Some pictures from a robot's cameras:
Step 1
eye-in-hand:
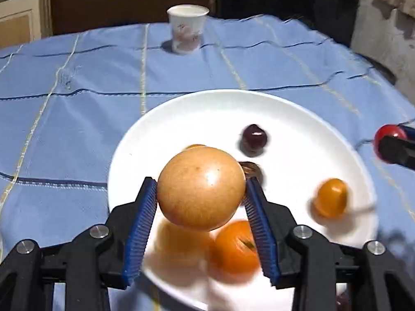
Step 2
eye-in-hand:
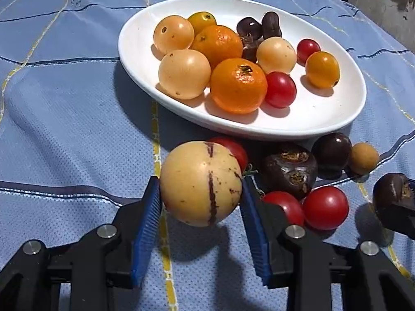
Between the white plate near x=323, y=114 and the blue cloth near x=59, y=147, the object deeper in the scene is the white plate.
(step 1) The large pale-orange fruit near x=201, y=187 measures four centimetres across.
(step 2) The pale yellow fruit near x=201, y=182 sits ten centimetres from the camera.
